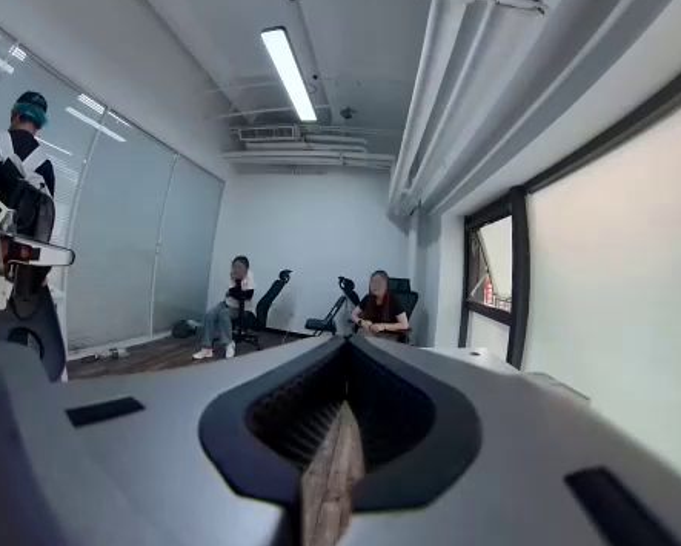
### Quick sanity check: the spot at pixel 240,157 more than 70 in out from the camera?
Yep.

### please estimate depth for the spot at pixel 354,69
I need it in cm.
About 194.7 cm.

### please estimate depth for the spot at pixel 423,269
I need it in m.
About 3.002 m.

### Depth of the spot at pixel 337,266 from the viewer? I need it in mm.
About 3449 mm.

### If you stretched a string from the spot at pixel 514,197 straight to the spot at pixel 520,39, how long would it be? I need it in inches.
About 42.3 in.

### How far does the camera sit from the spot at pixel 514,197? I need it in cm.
About 129.3 cm.

